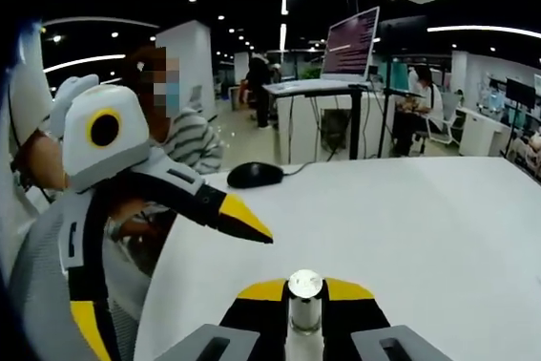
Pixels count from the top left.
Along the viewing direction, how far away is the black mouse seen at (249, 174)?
around 36.9 cm

